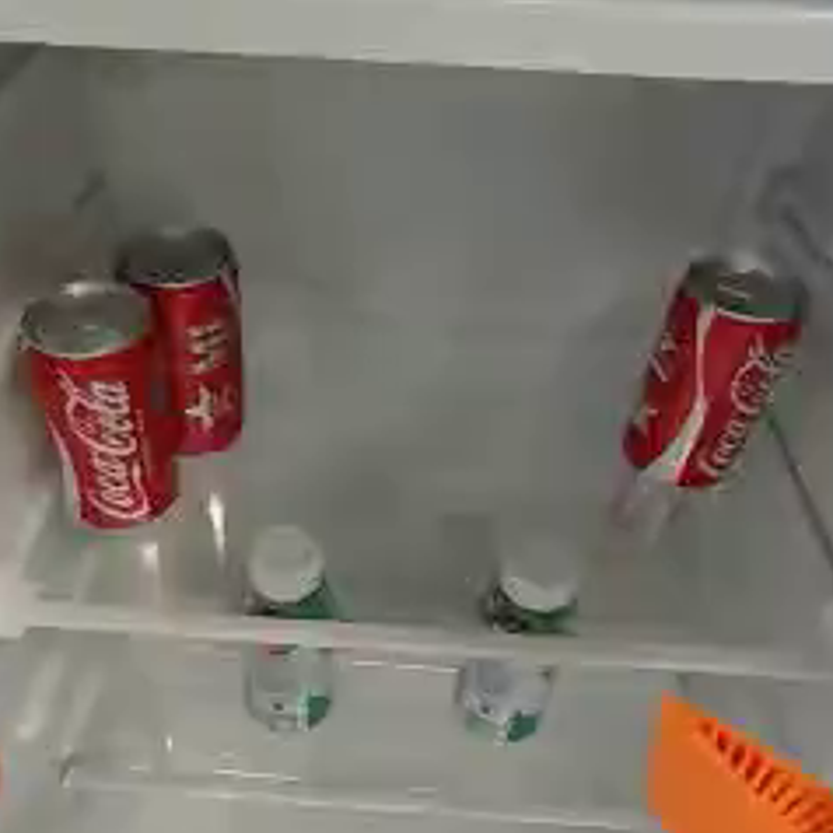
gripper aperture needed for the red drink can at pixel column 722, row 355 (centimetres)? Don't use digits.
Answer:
five centimetres
